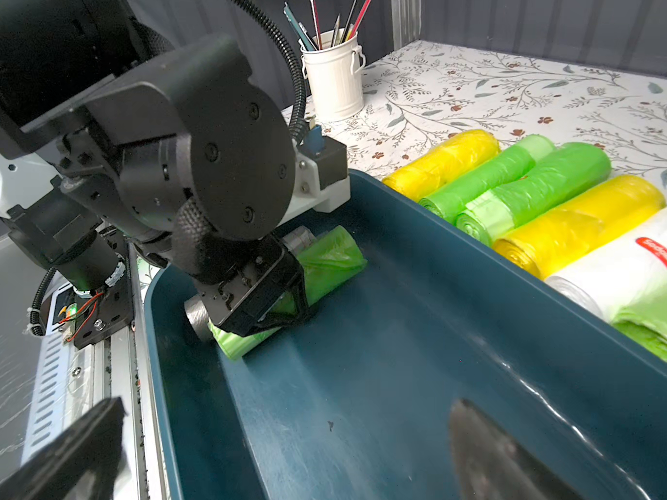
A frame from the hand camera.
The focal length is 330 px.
Input: Forward distance along the tool axis, fingertips to the white roll at 611,276?
a: 2 inches
b: 5 inches
c: 1 inch
Output: b
Input: Tell me the gap between the fingertips and the green roll at 333,260.
a: 13 inches
b: 8 inches
Output: b
Input: How far is the white roll at 611,276 displaced sideways from the gripper fingers?
a: right: 9 inches
b: left: 9 inches
Output: a
